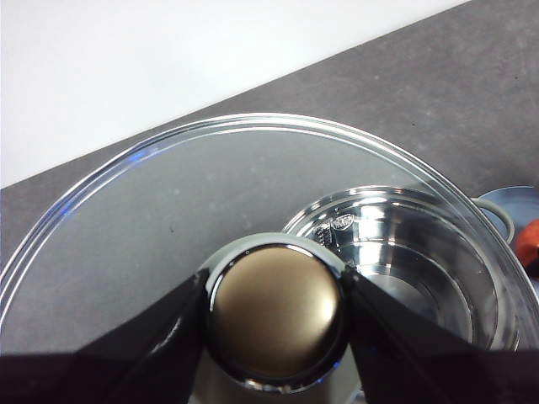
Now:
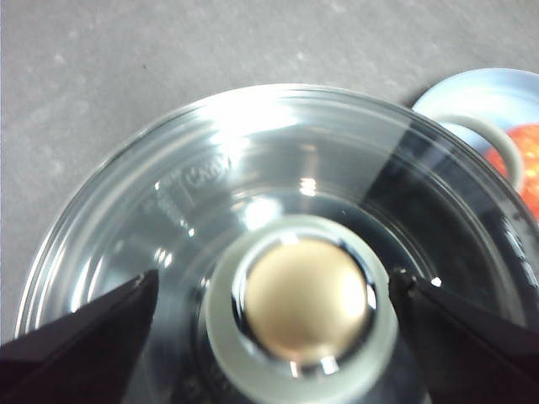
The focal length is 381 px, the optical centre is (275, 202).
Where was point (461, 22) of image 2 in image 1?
[508, 158]
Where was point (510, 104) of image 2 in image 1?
out of view
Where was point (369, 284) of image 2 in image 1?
moved
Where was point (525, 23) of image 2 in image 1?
out of view
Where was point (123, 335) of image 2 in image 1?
on the gripper
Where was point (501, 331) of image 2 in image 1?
on the gripper
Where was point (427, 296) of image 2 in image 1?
on the gripper
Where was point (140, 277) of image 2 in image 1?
on the gripper
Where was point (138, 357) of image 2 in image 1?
on the gripper
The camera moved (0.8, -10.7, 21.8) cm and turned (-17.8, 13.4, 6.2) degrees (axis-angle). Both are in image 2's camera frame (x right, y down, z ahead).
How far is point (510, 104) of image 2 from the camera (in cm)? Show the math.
In image 1: out of view, so can't triangulate
Estimated depth ≈ 35.9 cm
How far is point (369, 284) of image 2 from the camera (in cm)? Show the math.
In image 1: it moved, so can't triangulate
Estimated depth ≈ 12.3 cm
